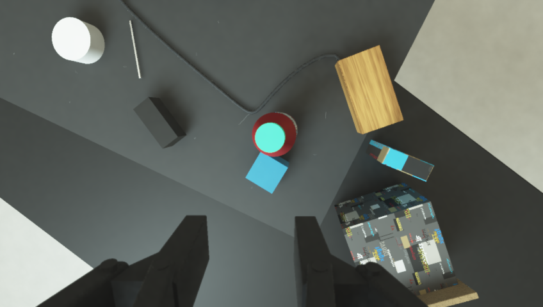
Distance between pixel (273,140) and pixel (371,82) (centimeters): 16.7 centimeters
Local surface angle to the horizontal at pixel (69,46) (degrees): 0°
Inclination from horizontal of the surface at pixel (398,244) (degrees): 0°
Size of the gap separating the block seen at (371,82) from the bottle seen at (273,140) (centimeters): 7.7 centimeters
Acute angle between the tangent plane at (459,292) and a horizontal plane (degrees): 76°
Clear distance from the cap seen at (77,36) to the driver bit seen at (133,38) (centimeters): 4.5 centimeters
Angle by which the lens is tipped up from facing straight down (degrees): 10°
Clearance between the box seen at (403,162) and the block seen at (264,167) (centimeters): 11.0 centimeters
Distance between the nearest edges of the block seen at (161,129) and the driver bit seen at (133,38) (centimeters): 3.9 centimeters
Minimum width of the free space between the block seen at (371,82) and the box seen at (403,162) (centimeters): 1.7 centimeters
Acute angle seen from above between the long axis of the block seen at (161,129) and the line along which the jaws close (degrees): 54°
